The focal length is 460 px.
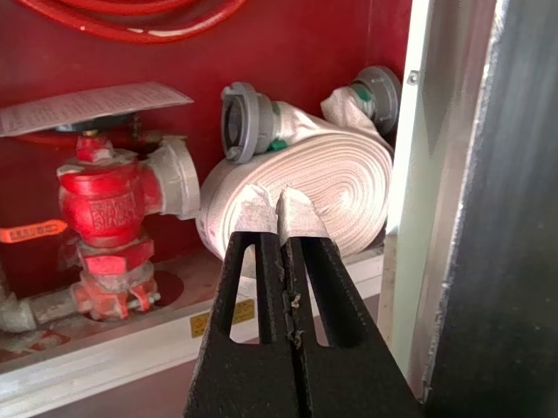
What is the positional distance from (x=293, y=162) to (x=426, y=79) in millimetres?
194

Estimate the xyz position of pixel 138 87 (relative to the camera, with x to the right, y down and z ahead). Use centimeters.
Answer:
(-17.2, -15.0, 56.3)

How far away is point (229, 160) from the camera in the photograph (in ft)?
2.166

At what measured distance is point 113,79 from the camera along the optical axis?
0.587m

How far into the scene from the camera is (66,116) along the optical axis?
0.464 meters

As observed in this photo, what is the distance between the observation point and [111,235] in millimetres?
540

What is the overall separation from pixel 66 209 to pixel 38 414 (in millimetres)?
255

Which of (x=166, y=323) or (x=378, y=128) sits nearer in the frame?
(x=166, y=323)

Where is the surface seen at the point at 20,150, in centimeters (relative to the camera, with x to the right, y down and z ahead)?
(-32.7, -7.5, 56.4)

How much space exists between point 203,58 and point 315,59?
0.609 feet

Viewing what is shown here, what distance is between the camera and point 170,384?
62.4 cm

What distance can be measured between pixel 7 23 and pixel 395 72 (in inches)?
20.98

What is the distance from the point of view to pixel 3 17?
1.642ft

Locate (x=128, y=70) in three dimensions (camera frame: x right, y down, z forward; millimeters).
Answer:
(-195, -180, 593)

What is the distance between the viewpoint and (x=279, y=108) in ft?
2.084

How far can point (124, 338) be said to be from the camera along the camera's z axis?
55.3 centimetres

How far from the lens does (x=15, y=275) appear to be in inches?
24.00

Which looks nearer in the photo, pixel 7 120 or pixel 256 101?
pixel 7 120

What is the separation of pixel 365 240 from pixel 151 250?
0.329 meters

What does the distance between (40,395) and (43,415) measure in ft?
0.113

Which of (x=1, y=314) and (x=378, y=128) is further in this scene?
(x=378, y=128)
